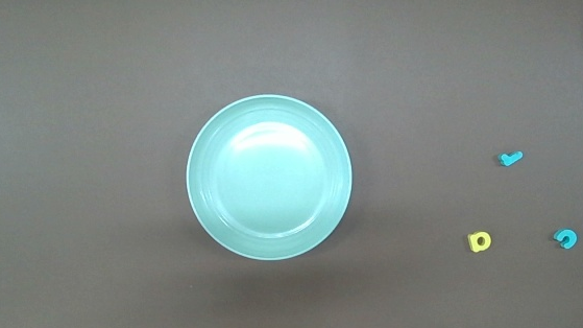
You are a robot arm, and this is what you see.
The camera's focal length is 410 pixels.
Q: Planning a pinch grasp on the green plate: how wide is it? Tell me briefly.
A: Approximately 19.8 centimetres.
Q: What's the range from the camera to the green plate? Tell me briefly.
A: Around 50.1 centimetres.
